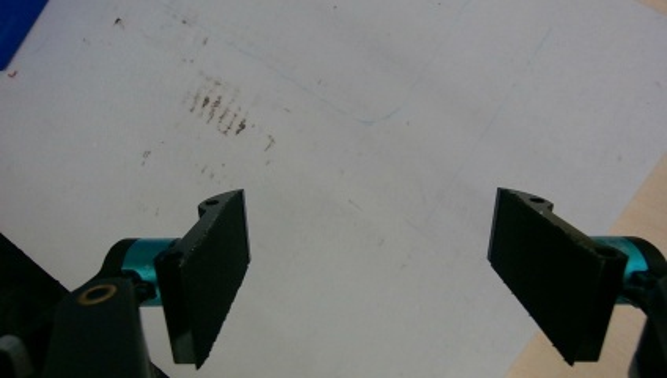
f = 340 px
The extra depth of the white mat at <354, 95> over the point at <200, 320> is 23.9 cm.
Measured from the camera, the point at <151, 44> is 34.7 cm away.
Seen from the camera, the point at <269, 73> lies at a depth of 32.5 cm.
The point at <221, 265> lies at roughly 8.5 cm from the camera.
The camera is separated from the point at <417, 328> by 29.5 cm.
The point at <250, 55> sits 32.9 cm from the camera.
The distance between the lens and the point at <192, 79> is 33.8 cm.
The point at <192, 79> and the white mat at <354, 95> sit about 16.3 cm from each other.
